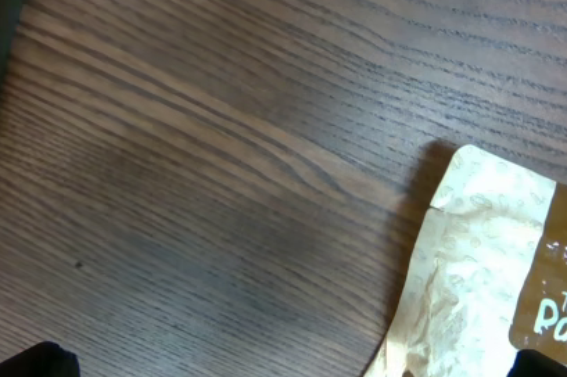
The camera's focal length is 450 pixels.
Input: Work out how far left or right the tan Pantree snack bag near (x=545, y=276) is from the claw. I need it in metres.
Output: Right by 0.100 metres.
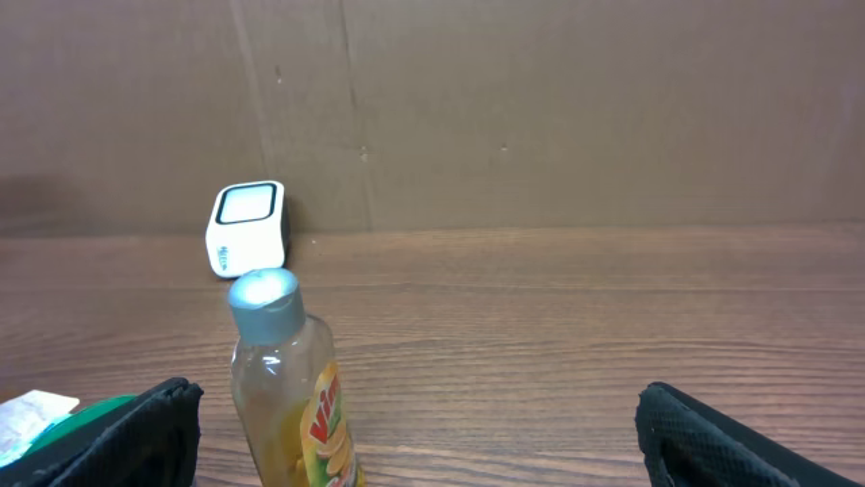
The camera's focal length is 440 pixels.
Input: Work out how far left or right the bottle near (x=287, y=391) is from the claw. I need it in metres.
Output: Left by 0.066 metres.
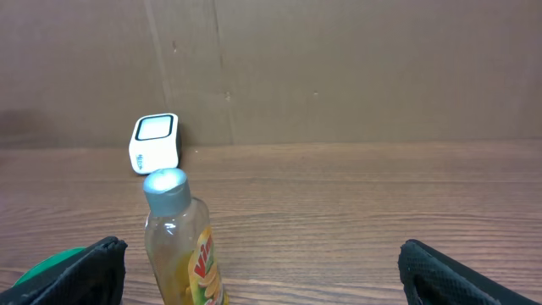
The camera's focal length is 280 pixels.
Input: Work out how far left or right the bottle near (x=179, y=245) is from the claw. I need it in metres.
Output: Left by 0.066 metres.
